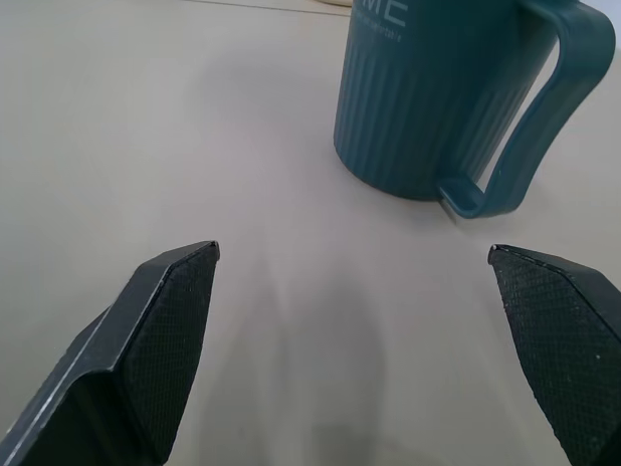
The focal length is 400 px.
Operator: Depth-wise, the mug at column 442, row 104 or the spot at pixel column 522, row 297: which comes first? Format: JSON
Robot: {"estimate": "spot at pixel column 522, row 297"}
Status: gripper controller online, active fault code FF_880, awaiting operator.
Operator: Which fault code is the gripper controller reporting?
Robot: FF_880
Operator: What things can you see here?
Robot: a teal mug, a pale tabletop, two black gripper fingers
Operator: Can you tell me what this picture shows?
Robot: A teal mug with a handle stands on a pale, slightly shiny surface in front of two black gripper fingers.
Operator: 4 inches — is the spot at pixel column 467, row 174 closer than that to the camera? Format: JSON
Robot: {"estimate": false}
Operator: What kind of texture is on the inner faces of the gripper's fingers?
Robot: a fine grid of small bumps
